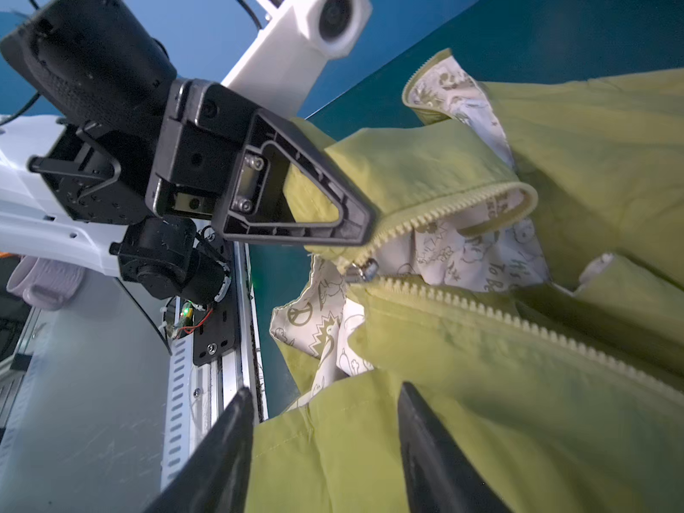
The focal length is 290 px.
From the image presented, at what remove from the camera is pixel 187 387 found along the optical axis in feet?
1.205

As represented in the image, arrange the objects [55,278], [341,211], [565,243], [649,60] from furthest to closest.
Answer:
[55,278] → [649,60] → [565,243] → [341,211]

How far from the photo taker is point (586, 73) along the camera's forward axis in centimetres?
34.8

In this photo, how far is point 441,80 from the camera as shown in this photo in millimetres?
370

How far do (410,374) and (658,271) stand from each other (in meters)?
0.207

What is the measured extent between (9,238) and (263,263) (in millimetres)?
264

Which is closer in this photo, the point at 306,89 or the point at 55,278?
the point at 306,89

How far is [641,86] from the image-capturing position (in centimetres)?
26.7

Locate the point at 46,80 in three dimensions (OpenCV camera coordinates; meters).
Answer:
(-0.160, -0.089, 0.138)

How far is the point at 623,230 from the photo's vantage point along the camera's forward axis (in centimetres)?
22.5

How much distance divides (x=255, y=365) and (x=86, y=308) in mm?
452

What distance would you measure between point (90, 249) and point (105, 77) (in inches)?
7.81

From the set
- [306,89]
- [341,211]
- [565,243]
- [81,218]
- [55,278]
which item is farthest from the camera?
[55,278]

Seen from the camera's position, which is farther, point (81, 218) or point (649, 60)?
point (649, 60)

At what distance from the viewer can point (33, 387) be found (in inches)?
19.46

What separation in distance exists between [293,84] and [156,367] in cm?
42.1

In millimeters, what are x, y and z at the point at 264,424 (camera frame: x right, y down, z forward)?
(-65, 130, 243)

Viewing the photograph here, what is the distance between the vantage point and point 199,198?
0.475 feet

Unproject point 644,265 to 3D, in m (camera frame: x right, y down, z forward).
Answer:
(0.212, 0.005, 0.220)

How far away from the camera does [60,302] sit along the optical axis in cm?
54.9

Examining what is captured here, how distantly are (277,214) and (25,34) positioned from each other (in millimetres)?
149

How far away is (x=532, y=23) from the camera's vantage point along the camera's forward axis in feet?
1.369

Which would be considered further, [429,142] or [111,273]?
[111,273]
